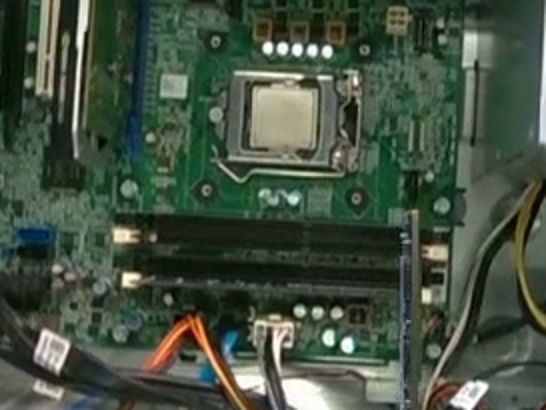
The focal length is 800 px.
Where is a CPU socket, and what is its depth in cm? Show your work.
Location: (291, 123)
Edges: (225, 126), (359, 126)
Size in the image = 359 - 225 = 134 px
Actual size: about 6.7 cm
Distance from the camera = focal length * actual size / size in the image = 800 * 6.7 / 134 = 40.0 cm
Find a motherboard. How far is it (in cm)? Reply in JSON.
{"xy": [219, 105], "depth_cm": 39.7}
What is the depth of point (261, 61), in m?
0.398
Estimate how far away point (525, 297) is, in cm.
35.9
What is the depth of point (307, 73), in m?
0.398
